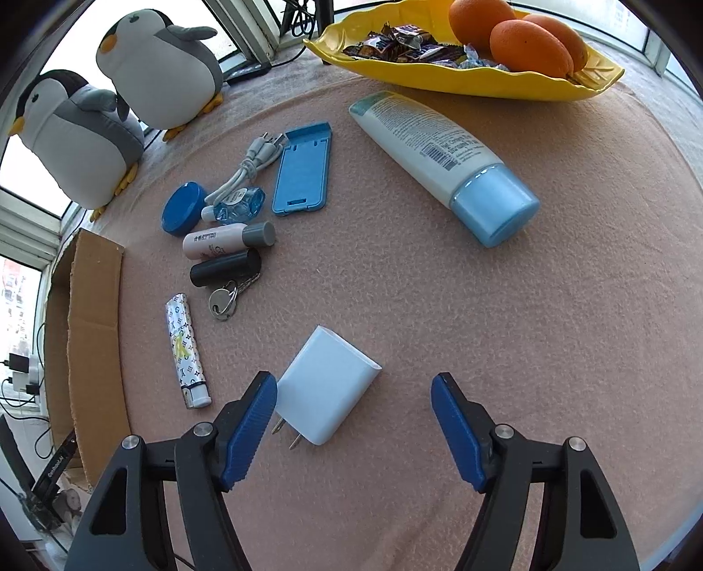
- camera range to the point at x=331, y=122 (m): 0.177
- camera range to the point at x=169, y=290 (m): 0.184
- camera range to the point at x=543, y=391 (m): 0.109
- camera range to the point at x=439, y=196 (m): 0.128
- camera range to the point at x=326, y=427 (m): 0.112
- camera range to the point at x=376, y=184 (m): 0.155
